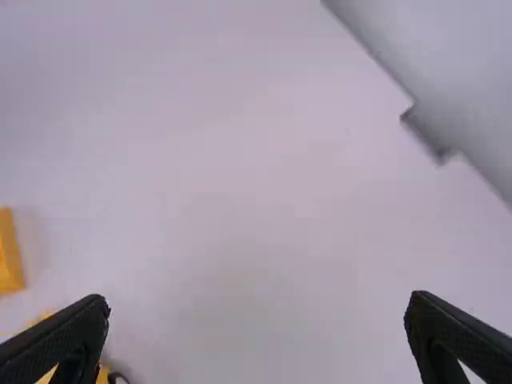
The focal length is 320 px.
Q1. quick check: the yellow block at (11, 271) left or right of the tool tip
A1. left

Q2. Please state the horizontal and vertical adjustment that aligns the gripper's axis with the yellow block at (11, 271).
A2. 6.7 in left, 2.7 in down

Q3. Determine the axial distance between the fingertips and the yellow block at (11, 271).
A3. 3.9 in

